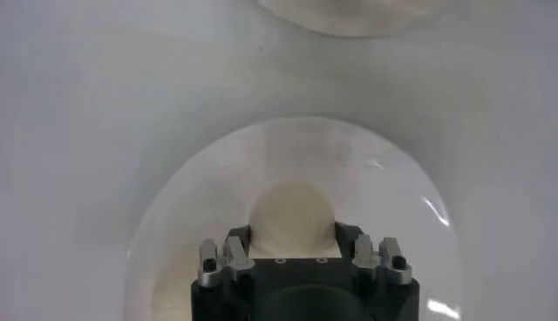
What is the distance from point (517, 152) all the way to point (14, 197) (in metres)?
0.49

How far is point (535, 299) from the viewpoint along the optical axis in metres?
0.32

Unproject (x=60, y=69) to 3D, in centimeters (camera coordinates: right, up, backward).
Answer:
(-18.8, 8.2, -24.2)

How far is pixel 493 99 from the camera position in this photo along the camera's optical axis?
1.004 ft

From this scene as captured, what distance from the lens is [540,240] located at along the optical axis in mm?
316

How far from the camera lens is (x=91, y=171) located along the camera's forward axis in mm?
246

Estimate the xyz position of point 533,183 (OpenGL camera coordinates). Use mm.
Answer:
(278, -20, -314)

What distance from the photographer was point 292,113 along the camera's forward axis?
0.897 ft

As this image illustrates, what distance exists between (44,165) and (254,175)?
177 millimetres

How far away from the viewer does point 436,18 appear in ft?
0.97

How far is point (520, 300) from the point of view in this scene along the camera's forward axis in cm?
31.3

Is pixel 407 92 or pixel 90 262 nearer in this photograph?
pixel 90 262

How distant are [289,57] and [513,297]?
0.35 metres

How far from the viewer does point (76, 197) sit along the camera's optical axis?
0.24 metres

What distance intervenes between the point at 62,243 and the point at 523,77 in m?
0.49

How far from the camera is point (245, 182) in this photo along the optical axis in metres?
0.26

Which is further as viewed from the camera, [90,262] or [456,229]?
[456,229]

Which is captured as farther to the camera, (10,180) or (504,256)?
(504,256)

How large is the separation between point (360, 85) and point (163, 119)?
0.621ft

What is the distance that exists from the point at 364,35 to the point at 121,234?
0.29 metres

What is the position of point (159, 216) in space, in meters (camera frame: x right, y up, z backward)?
(-0.102, -0.043, -0.241)
